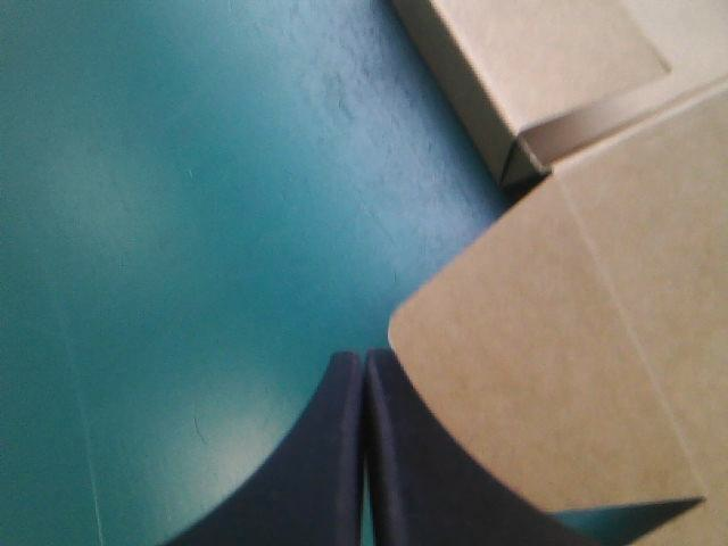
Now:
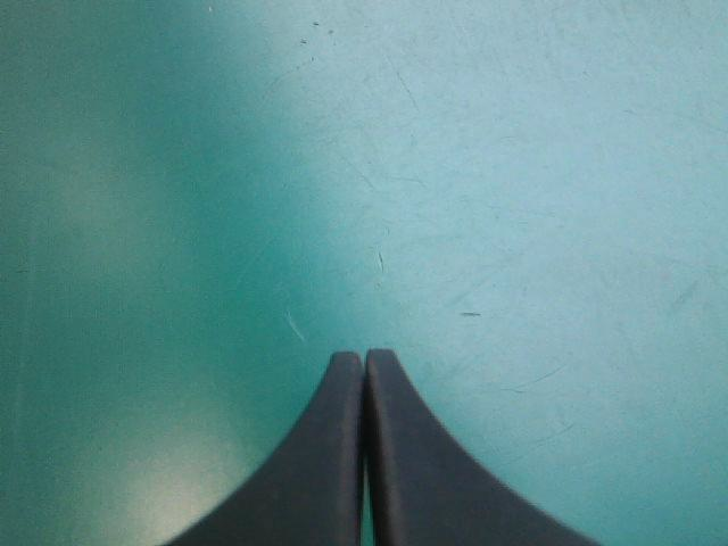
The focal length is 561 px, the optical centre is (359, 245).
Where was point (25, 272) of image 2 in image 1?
[86, 441]
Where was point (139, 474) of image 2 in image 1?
out of view
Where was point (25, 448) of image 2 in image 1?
out of view
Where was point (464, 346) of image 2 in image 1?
hidden
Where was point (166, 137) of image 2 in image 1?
[178, 299]
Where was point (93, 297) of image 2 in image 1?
[148, 456]
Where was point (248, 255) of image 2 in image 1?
[271, 400]
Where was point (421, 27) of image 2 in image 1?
[386, 159]
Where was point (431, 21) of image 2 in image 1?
[394, 151]
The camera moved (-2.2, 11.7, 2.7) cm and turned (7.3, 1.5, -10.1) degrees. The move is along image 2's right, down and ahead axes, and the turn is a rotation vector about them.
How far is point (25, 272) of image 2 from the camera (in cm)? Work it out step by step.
In image 1: (86, 441)
Lens distortion: small
Corrected for the turn = (86, 441) rotated by (-7.3, -1.5, 10.1) degrees = (15, 472)
Disparity in y = 472 - 272 = 200 px
Pixels from centre = 472 - 245 = 227 px
Depth = (focal length * move down - pixels from centre * move ahead) / disparity = (561 * 11.7 - 227 * 2.7) / 200 = (6563.7 - 612.9) / 200 = 5950.8 / 200 = 29.8 cm
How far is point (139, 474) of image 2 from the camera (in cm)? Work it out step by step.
In image 1: out of view, so can't triangulate
Depth by eye ~ 26.6 cm
